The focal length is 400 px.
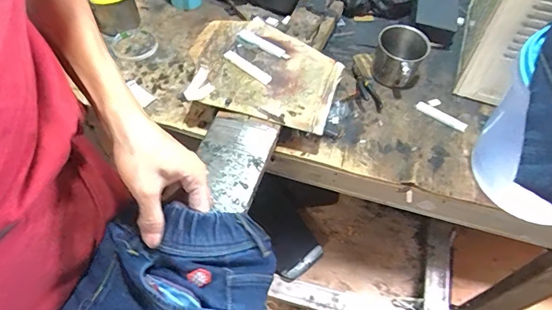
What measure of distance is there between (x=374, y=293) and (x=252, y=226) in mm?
969

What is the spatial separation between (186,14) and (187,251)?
21.49 inches

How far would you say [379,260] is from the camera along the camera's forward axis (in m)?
1.364

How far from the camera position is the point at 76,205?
42.3 cm

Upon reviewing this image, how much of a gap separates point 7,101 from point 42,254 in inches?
7.02

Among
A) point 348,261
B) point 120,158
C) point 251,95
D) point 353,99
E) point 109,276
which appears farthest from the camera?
point 348,261

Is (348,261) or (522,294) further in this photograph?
(348,261)

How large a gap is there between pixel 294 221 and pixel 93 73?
1.061 metres

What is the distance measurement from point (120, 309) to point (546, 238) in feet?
1.976

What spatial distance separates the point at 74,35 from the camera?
38.7 centimetres

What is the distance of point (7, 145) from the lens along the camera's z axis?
286mm

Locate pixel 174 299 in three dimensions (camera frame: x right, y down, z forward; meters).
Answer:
(-0.103, 0.145, 0.414)

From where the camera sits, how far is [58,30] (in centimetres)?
38.5

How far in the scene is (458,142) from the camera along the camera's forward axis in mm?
639

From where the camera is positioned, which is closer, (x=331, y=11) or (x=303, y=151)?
(x=303, y=151)

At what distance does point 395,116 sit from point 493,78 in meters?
0.161

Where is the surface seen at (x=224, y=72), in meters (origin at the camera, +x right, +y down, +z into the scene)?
(-0.081, -0.130, 0.630)

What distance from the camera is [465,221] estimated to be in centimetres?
63.9

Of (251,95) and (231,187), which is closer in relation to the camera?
(231,187)

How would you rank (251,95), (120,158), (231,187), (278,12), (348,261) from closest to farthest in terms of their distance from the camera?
1. (120,158)
2. (231,187)
3. (251,95)
4. (278,12)
5. (348,261)

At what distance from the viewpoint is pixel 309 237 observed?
1.360 meters

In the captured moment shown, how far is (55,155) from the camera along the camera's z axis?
14.41 inches

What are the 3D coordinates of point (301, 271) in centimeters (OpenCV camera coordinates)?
(8.1, 36.9, 130.0)
